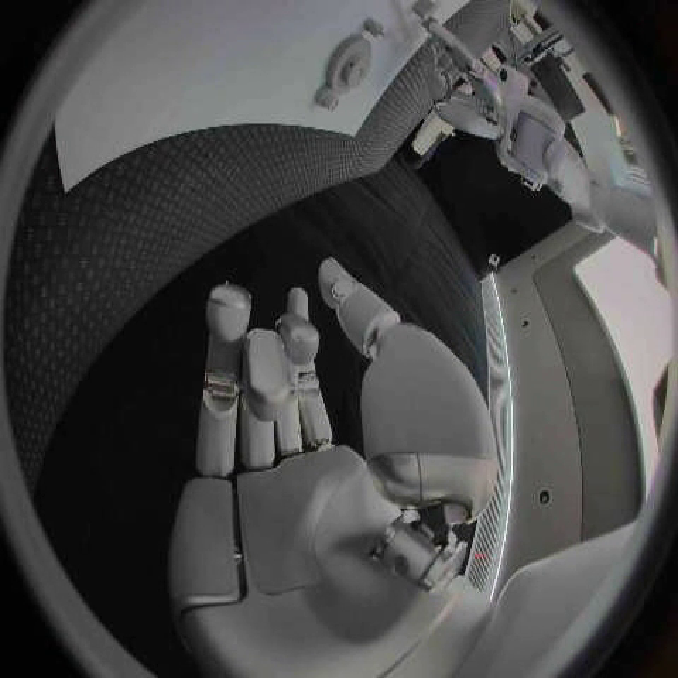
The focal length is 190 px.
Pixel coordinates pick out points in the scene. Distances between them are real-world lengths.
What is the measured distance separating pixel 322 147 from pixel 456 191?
2.669 meters

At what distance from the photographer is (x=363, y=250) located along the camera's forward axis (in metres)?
1.130

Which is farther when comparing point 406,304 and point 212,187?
point 406,304

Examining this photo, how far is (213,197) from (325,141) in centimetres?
18.8

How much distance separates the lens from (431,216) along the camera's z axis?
1.870 metres

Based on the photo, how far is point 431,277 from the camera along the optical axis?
58.61 inches

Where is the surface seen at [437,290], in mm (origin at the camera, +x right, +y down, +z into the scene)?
(900, -332, 1487)

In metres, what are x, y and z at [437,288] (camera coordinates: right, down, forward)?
(0.904, -0.343, 1.494)

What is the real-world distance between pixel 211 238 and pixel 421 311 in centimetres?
134.3

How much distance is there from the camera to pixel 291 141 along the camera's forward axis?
0.184 metres

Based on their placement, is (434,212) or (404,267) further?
(434,212)

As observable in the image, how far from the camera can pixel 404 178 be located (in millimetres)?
1793

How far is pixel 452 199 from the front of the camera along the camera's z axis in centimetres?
201.5

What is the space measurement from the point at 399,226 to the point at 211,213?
1.562 metres

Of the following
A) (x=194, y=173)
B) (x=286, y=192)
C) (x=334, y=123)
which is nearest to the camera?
(x=194, y=173)

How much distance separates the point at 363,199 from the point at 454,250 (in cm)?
143.1

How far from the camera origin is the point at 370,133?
0.318 meters

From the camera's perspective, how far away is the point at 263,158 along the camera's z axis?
17.2cm

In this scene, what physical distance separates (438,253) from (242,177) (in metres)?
1.998

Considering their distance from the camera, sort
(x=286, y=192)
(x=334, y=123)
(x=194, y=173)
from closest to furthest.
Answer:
(x=194, y=173) < (x=334, y=123) < (x=286, y=192)

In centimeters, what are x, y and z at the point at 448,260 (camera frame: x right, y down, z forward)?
(125.3, -67.5, 178.8)

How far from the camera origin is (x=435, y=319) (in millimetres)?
1359

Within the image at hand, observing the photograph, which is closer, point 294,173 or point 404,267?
point 294,173
